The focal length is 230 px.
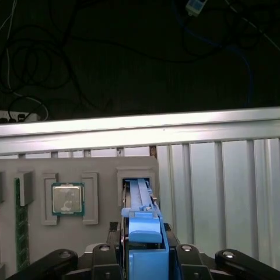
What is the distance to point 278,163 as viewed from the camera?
0.29 m

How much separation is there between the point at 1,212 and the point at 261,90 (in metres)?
1.23

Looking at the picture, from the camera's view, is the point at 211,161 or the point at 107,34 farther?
the point at 107,34

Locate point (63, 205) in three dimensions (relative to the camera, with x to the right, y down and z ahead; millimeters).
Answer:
(-87, 74, 258)

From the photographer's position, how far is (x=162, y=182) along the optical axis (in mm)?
285

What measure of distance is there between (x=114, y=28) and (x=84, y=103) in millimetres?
388

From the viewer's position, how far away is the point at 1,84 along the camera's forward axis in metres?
1.09

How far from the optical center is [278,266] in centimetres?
29.5

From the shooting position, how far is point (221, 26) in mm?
1151

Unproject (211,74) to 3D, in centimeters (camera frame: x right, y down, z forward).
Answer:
(35.2, -31.9, 115.1)

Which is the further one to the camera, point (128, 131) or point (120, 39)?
point (120, 39)

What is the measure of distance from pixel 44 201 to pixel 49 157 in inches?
2.09

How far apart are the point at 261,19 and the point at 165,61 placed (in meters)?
0.52

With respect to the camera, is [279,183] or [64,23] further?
[64,23]

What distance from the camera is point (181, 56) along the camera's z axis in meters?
1.14

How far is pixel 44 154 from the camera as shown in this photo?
0.902 ft

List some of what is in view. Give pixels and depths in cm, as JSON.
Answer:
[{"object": "grey holder tray", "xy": [98, 167], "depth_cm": 27.3}, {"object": "disk", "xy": [138, 201], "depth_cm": 17.3}, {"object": "processor chip", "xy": [67, 199], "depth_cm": 25.8}, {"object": "green memory stick", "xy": [18, 221], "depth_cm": 24.7}, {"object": "ribbed aluminium worktop", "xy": [233, 175], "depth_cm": 29.1}]

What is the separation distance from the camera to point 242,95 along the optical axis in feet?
3.82
